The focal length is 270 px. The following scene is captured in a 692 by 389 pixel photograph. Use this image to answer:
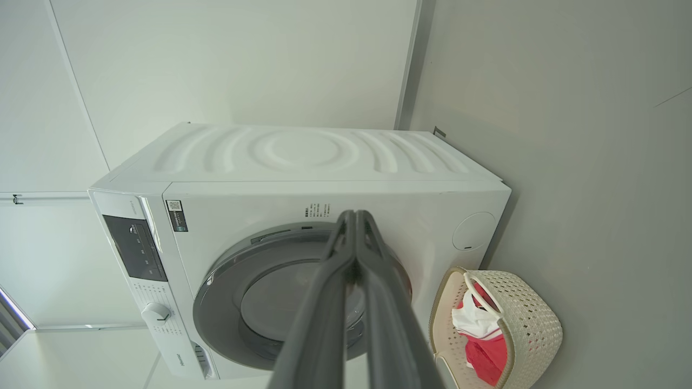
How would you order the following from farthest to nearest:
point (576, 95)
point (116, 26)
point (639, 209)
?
point (116, 26) → point (576, 95) → point (639, 209)

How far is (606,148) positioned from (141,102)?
109.5 centimetres

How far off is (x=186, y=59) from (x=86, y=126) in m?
0.400

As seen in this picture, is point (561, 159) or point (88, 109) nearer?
point (561, 159)

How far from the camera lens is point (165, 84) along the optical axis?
0.781m

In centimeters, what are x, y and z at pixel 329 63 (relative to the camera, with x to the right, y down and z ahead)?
(-4.9, -47.3, 81.9)

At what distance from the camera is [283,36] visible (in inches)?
30.40

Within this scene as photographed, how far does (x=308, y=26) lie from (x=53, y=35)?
68.1cm

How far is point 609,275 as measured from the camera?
1.030 ft

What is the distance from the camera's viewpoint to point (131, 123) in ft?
2.713

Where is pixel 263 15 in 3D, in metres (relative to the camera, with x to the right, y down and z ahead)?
(-0.232, -0.566, 0.737)

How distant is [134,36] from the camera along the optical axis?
70.8 centimetres

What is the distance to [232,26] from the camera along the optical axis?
74.0cm

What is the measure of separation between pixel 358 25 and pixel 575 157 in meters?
0.706

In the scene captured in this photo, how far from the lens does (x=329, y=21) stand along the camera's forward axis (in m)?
0.763

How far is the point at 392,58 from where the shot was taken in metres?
0.845

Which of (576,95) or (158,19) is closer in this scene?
(576,95)

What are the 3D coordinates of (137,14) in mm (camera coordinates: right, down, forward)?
(-565, -547, 689)

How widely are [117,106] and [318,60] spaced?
63.3cm

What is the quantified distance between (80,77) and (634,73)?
3.995 feet

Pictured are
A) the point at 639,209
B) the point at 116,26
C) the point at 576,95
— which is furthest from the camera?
the point at 116,26

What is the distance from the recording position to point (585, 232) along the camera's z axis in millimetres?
340

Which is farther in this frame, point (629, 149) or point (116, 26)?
point (116, 26)
